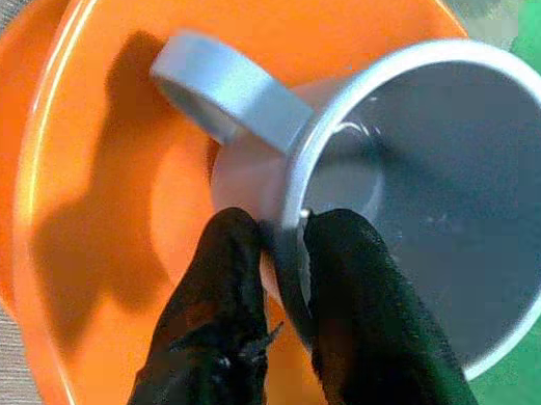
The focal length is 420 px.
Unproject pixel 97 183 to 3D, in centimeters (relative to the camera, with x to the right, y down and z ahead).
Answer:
(-4.5, -0.5, 10.8)

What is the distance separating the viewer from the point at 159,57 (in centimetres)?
10.2

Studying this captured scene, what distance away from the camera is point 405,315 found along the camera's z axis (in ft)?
0.210

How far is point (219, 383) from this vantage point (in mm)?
59

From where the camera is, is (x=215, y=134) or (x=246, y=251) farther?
(x=215, y=134)

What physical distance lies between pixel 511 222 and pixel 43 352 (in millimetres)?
134

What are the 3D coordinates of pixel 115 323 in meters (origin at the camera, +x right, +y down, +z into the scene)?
(-0.040, 0.032, 0.108)

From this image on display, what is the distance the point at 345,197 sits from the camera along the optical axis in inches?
6.98

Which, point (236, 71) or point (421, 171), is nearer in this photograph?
point (236, 71)

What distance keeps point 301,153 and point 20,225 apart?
0.064m

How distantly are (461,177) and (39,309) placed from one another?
0.433 feet

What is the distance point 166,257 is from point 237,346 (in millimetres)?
90

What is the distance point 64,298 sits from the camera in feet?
0.318

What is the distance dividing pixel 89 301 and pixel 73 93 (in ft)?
0.167

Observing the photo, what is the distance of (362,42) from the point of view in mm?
160

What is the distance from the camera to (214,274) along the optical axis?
0.073 m

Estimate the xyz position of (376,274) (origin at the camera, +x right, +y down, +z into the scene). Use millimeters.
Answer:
(17, 12, 70)

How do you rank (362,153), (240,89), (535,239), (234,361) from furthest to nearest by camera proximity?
(362,153), (535,239), (240,89), (234,361)

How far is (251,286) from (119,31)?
0.071 m

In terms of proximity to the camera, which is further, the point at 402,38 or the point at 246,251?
the point at 402,38

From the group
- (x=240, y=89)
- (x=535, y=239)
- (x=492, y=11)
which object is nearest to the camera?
(x=240, y=89)

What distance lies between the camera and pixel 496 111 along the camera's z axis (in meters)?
0.117

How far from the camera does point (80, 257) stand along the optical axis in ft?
0.339
